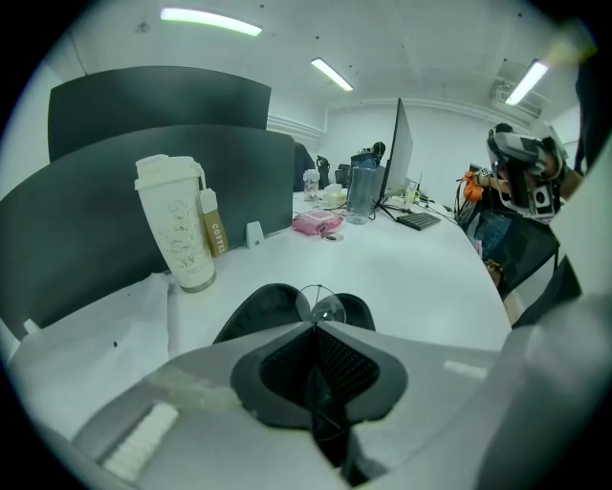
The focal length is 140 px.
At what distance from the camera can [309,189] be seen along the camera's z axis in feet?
2.569

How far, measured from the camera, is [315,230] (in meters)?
0.399

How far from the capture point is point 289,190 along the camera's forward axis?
35.4 cm

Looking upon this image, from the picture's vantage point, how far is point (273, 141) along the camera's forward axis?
266 mm

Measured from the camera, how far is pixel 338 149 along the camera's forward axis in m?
3.261

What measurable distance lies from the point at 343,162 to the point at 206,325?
3.992 m

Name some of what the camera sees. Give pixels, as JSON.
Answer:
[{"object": "glasses", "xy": [325, 309]}]

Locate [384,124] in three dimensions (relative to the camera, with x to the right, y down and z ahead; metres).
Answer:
(1.649, -2.698, 2.382)

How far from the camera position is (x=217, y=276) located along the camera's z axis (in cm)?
23.2

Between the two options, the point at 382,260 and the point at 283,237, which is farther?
the point at 283,237

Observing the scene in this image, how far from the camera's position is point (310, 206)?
2.350 feet

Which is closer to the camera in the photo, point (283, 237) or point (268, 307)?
point (268, 307)

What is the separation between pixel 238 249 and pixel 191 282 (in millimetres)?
144

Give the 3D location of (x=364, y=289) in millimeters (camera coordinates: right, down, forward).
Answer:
(93, 71, 230)

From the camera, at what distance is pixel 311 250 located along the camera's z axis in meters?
0.334

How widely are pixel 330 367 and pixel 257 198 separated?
31.4 cm

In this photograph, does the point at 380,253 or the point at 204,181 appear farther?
the point at 380,253

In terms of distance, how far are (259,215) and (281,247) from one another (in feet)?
0.295
